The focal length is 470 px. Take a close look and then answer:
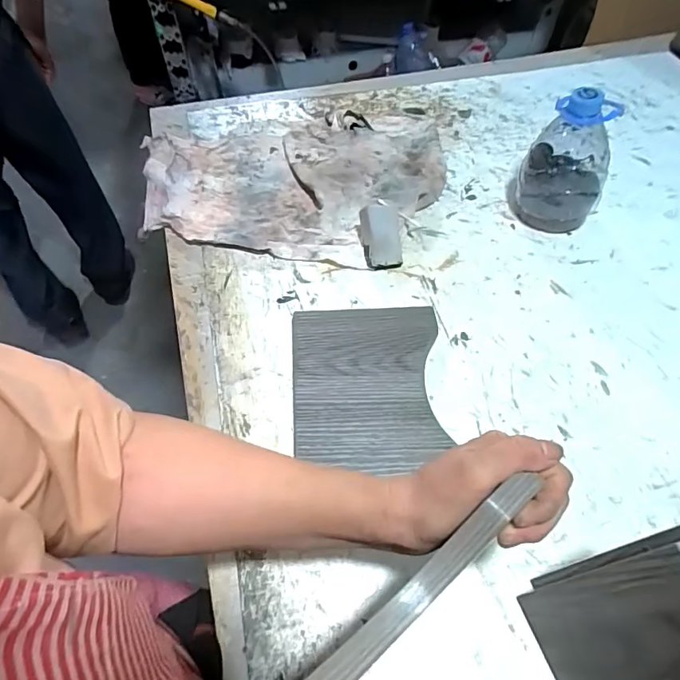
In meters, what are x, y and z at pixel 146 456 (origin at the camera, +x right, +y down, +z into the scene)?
(-0.113, 0.068, 0.274)

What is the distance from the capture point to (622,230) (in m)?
0.580

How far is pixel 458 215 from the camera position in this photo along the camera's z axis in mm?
594

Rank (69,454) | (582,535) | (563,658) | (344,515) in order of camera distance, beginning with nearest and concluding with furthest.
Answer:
(69,454)
(344,515)
(563,658)
(582,535)

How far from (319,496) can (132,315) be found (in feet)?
5.589

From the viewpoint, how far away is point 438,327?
0.488 meters

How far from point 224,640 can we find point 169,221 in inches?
17.51

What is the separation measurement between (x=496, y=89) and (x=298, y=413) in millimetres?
648

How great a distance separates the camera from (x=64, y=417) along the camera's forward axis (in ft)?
0.800

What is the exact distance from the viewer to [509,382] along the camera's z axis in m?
0.457

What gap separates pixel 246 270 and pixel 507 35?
1.618m

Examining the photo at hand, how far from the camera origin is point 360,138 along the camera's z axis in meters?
0.647

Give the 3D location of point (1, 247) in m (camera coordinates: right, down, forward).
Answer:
(-0.974, -0.267, 1.343)

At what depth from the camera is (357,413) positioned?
0.420 meters

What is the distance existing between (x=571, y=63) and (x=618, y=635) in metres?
0.865

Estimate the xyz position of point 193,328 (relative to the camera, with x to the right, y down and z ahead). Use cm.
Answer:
(-15.4, -1.2, 49.0)

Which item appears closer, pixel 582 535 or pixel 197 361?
pixel 582 535

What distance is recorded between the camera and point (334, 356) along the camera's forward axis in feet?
1.485

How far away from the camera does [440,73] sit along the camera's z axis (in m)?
0.794

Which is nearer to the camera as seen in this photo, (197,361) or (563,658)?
(563,658)

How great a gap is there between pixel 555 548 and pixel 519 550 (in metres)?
0.032

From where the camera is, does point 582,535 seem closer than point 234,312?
Yes

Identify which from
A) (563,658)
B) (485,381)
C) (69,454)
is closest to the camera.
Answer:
(69,454)
